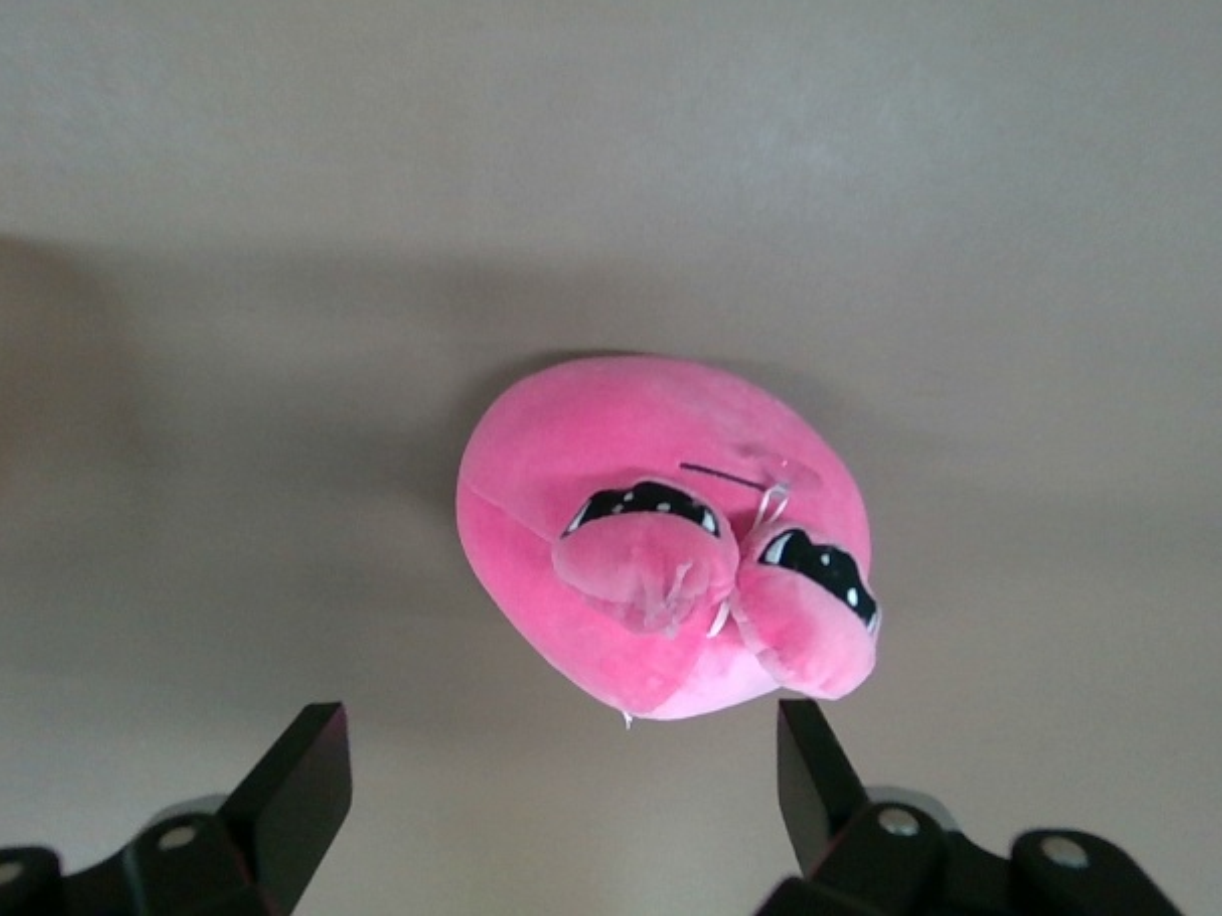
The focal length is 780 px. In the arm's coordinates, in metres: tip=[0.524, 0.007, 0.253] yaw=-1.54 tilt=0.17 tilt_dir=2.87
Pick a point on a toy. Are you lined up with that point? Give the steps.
Toy: at (651, 534)
Where the gripper would land: (589, 562)
Gap right in the image ≈ 0.019 m
Gap up in the image ≈ 0.009 m
Image right, in the arm's axes = (cos(yaw), sin(yaw)) = (cos(-1.54), sin(-1.54)) = (0.031, -1.000)
Image up, in the arm's axes = (-sin(yaw), cos(yaw)) = (1.000, 0.031)
Move = gap right * image right + gap up * image up = 0.019 * (0.031, -1.000) + 0.009 * (1.000, 0.031) = (0.010, -0.019) m
Target = tip + move = (0.524, 0.007) + (0.010, -0.019) = (0.534, -0.012) m
Distance to move = sqrt(0.010^2 + (-0.019)^2) = 0.021 m
Lined up (within 0.02 m)? 0.021 >= 0.02, so no
